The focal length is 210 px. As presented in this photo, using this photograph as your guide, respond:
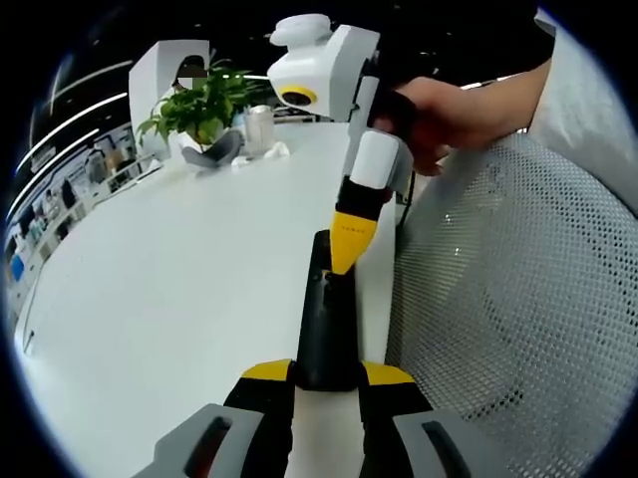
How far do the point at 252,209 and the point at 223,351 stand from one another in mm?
206

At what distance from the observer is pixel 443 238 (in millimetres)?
156

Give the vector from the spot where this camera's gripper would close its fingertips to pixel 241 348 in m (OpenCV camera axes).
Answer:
(-0.061, 0.017, 0.008)

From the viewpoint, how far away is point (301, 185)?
338 mm

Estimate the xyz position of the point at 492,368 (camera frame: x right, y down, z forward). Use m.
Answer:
(0.084, 0.059, 0.072)

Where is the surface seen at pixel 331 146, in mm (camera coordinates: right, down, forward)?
(5, -318, 562)

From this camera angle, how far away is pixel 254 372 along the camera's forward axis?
0.082m

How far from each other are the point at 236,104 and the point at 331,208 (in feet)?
1.589

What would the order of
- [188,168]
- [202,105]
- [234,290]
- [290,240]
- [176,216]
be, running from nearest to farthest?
[234,290] → [290,240] → [176,216] → [202,105] → [188,168]

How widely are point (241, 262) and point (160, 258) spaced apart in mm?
125

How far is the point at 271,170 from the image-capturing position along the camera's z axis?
0.408 meters

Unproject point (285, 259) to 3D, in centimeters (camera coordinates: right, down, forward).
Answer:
(-4.3, 0.4, 20.3)

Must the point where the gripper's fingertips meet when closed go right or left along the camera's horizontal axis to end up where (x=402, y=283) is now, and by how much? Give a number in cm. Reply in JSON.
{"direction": "right", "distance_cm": 7.2}

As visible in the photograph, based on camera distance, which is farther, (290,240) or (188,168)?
(188,168)

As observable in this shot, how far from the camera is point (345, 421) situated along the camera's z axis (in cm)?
9.5

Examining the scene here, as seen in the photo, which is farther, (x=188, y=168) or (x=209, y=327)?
(x=188, y=168)

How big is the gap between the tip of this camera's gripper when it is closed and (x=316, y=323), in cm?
1.2

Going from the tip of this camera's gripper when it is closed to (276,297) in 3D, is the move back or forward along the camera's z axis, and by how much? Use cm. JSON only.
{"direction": "forward", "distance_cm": 4.4}

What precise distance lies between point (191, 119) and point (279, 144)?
27.2 centimetres

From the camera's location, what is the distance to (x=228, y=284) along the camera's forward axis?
0.178 metres

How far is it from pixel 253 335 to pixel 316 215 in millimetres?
169

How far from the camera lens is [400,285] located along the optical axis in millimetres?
193

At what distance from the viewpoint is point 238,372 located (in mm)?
117

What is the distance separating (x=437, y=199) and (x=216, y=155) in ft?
1.891

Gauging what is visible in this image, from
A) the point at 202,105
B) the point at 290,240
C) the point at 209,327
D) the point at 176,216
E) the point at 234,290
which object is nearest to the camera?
the point at 209,327

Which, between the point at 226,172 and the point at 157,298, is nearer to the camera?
the point at 157,298

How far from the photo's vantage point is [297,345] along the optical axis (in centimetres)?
13.6
